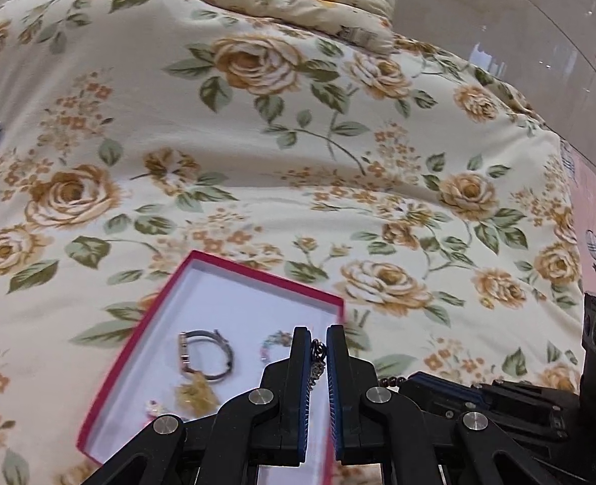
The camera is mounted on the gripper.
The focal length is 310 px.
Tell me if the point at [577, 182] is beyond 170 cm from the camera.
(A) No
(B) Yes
A
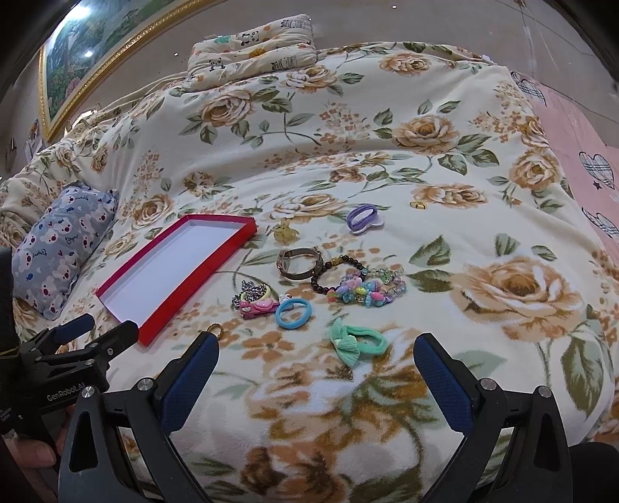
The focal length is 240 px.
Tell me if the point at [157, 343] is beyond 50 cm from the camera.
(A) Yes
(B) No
B
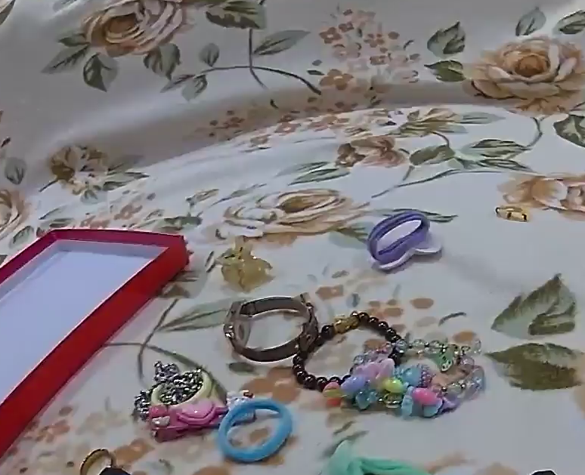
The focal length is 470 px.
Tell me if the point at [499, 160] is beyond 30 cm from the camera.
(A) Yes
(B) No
A
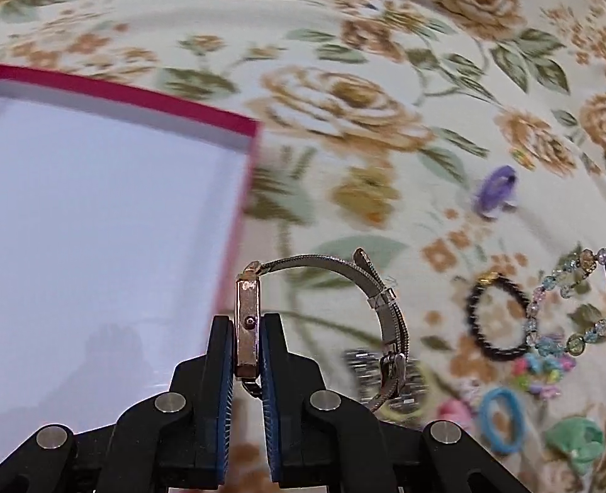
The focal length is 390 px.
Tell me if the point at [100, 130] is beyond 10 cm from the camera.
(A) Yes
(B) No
A
